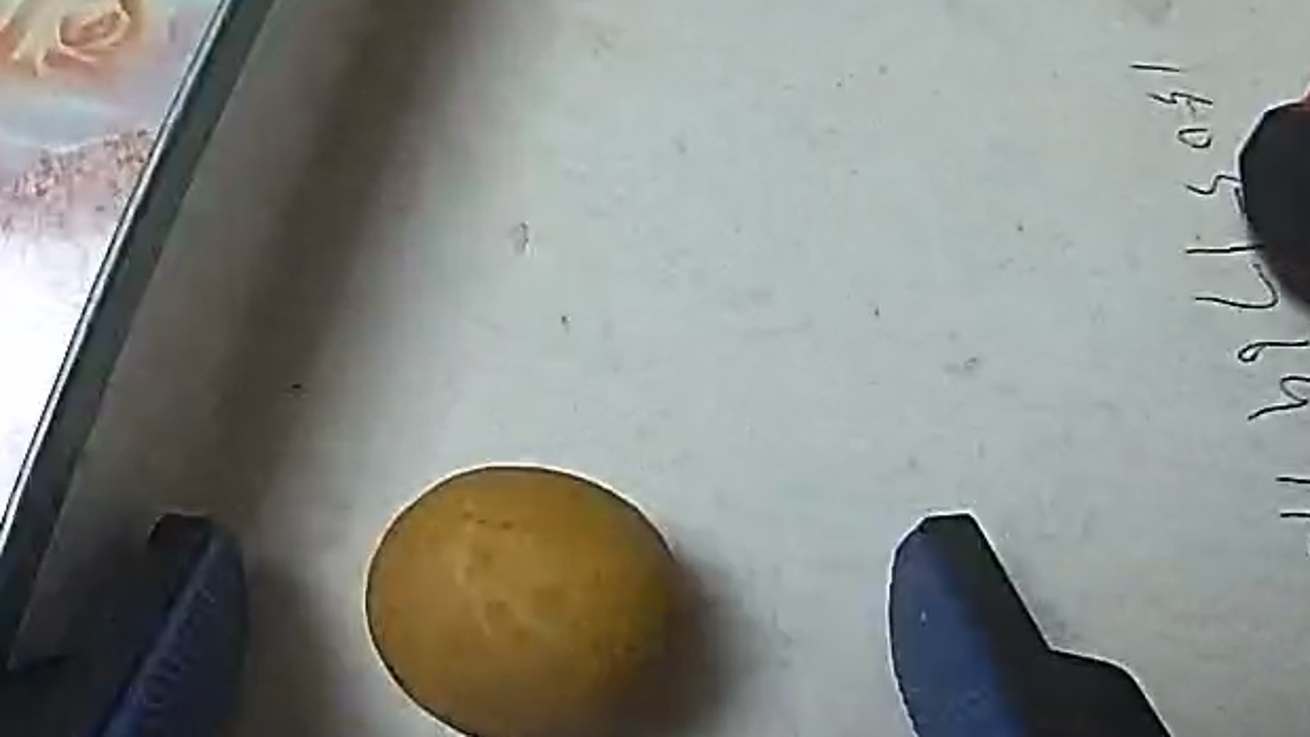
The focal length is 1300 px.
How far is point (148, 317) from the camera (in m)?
0.113
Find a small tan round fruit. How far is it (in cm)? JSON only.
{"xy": [512, 594], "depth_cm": 10.3}
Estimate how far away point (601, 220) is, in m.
0.141
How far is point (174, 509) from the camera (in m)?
0.123
